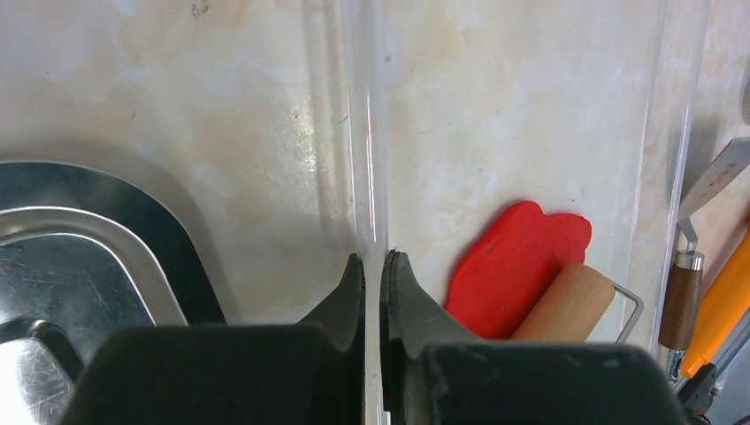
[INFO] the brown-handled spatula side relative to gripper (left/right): right
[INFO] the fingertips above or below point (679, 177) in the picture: below
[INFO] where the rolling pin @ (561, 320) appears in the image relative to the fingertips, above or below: below
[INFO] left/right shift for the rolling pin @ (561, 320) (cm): 10 right
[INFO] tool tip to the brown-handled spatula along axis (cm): 13
